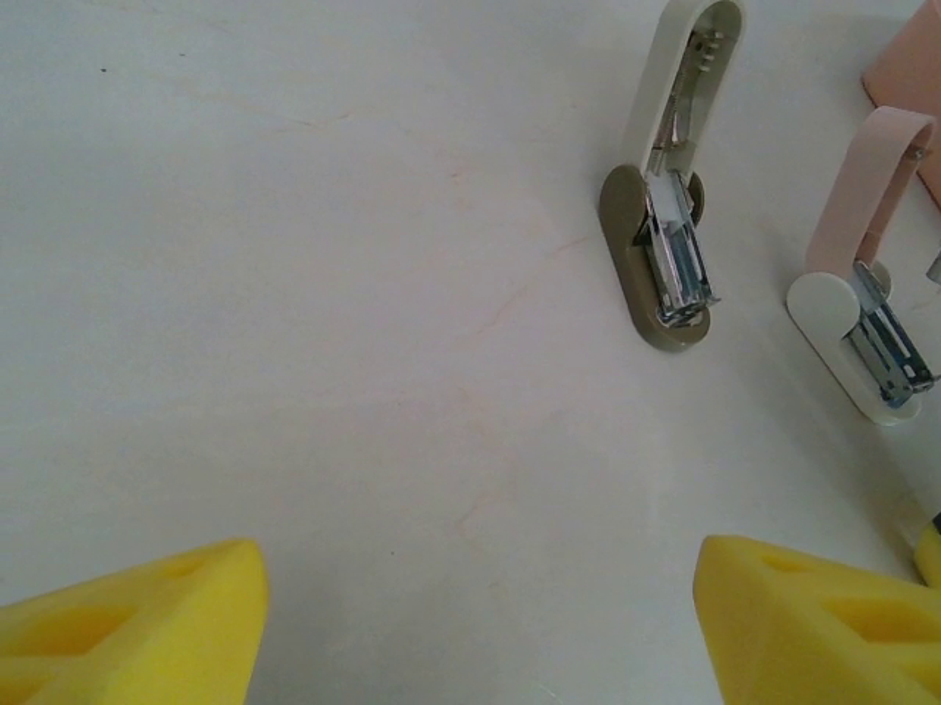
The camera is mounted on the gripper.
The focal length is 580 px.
tool-frame planar end effector move to the pink tray at pixel (909, 59): Right by 8 inches, up by 3 inches
Hand cam up/down from the tool axis for the olive stapler at pixel (659, 250): Up
the olive stapler at pixel (659, 250) L/R of the jaws: Right
